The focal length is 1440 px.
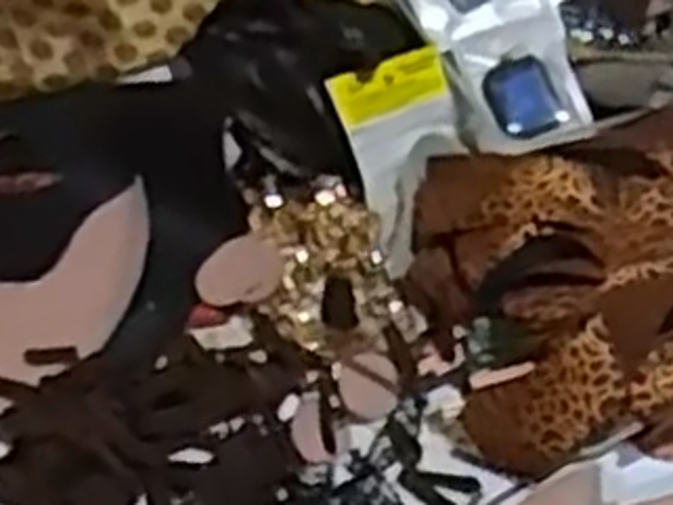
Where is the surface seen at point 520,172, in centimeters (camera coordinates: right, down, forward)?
(10.2, -4.4, 79.2)

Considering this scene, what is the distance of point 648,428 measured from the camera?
0.745 meters

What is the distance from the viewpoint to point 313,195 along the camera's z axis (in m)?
0.829

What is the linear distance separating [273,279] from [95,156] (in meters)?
0.142

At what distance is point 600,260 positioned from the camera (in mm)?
761

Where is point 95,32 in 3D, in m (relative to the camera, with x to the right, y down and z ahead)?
(-0.168, -0.153, 1.029)

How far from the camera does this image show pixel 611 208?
781 millimetres

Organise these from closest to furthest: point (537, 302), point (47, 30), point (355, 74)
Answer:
point (537, 302) < point (355, 74) < point (47, 30)

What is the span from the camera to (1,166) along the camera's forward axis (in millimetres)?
887

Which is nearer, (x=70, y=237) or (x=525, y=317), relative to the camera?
(x=525, y=317)

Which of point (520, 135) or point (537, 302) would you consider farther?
point (520, 135)

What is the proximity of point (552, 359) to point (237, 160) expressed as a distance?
22.7 centimetres

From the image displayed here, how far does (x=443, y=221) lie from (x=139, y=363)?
0.607 feet

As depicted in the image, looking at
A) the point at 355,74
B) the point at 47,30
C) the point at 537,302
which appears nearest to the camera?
the point at 537,302

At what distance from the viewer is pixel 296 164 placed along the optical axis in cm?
84.6

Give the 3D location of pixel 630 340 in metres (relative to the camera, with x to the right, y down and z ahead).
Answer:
(0.152, 0.045, 0.737)

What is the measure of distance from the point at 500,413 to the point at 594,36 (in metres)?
0.273

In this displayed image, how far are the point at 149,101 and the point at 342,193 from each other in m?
0.138

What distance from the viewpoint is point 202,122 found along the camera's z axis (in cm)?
86.0

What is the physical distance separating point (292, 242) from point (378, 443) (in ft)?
0.426

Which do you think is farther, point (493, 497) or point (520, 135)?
point (520, 135)

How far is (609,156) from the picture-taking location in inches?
31.35

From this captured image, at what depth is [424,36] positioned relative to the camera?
0.878 m
